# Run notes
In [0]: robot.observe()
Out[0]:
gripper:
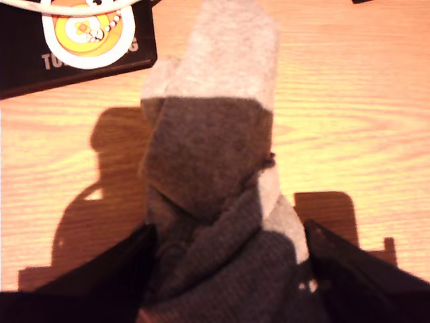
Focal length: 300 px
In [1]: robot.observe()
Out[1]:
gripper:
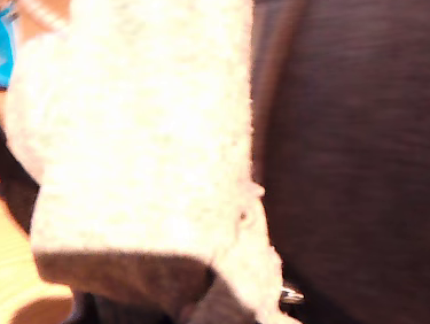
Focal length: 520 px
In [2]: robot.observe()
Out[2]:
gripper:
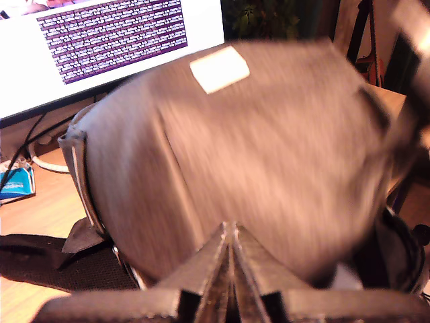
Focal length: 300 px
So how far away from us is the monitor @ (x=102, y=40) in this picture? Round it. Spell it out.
Twenty-two inches
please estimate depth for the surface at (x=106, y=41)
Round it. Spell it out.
Twenty-two inches
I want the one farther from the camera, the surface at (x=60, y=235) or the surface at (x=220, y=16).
The surface at (x=220, y=16)
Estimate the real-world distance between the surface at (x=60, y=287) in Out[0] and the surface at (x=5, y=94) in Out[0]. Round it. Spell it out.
Five inches
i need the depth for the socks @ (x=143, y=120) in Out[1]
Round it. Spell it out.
Four inches
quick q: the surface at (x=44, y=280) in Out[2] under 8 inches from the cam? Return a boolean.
False
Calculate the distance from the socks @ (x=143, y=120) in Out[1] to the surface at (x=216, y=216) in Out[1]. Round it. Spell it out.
One inch
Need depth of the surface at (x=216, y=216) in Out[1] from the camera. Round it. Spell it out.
Four inches
